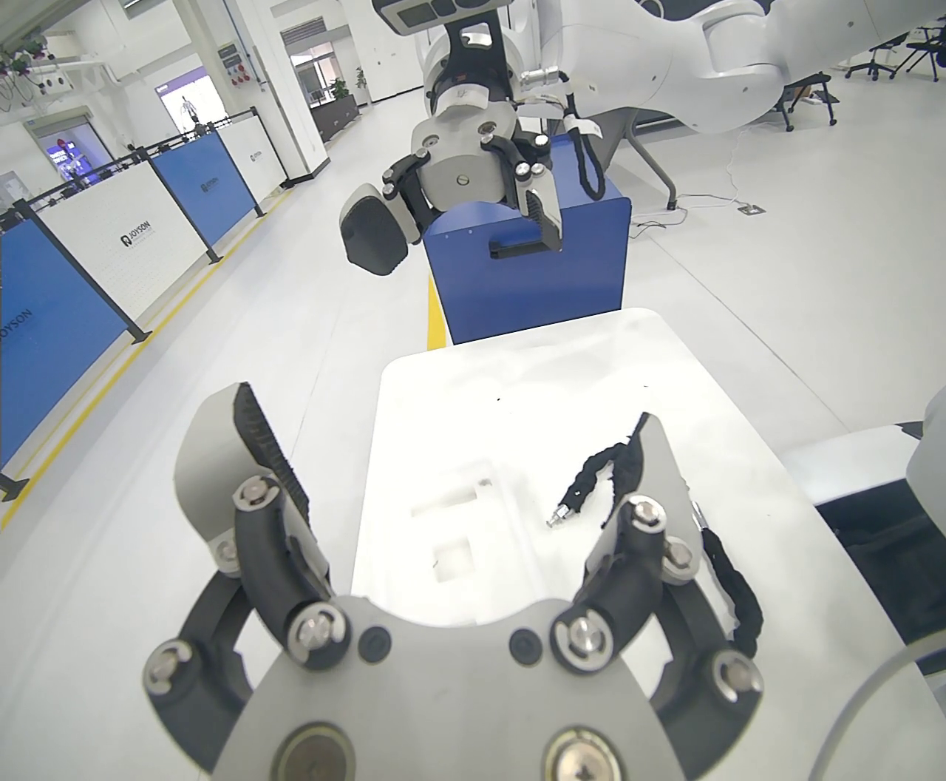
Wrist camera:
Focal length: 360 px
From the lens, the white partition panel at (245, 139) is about 448.2 cm away.
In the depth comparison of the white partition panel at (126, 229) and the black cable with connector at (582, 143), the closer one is the black cable with connector.
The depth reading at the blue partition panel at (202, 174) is 367.7 cm.
